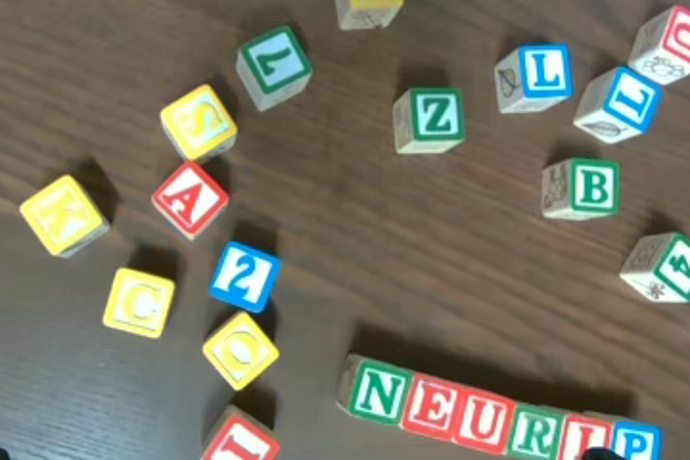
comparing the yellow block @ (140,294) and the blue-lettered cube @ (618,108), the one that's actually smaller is the yellow block.
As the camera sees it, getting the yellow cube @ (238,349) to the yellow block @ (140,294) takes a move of 4.9 cm left, 2.9 cm up and 0.6 cm back.
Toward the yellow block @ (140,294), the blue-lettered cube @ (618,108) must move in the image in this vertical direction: down.
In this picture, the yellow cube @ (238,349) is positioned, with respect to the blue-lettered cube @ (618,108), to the left.
